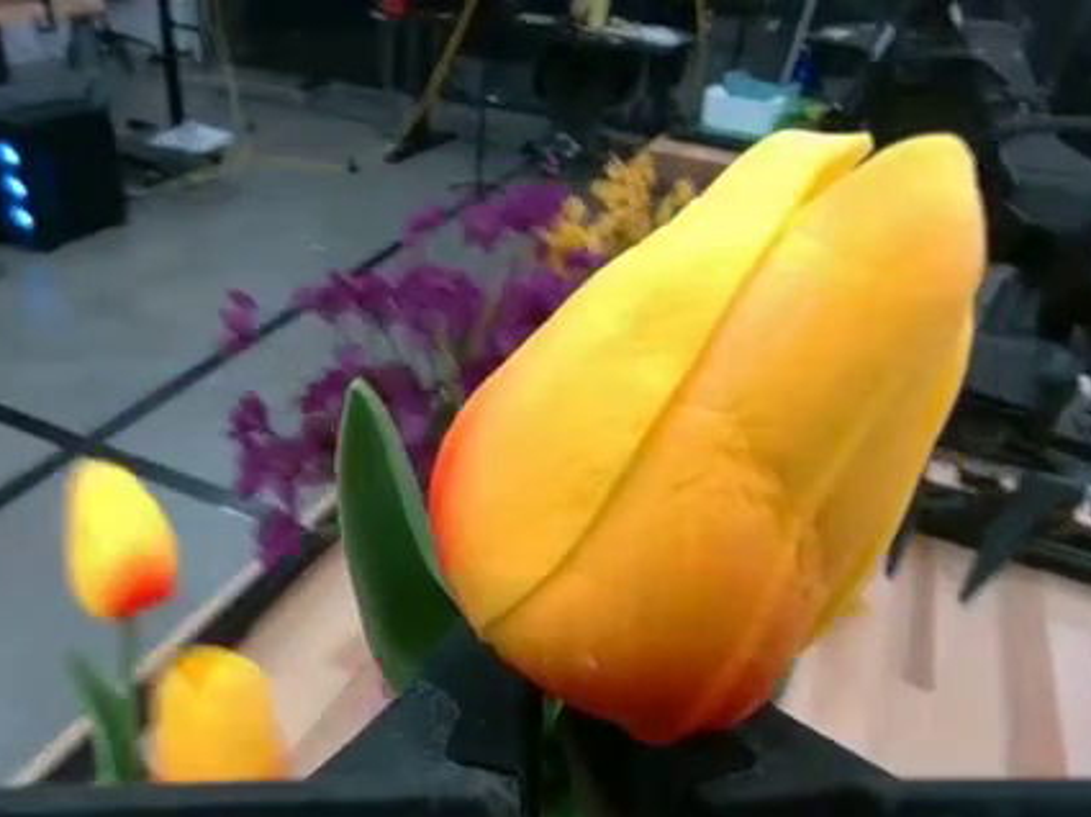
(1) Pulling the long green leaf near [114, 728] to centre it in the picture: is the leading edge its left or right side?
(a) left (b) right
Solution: (b) right
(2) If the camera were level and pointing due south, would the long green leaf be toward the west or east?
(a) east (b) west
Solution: (a) east
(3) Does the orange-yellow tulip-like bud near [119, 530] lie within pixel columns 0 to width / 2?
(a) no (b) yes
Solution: (b) yes
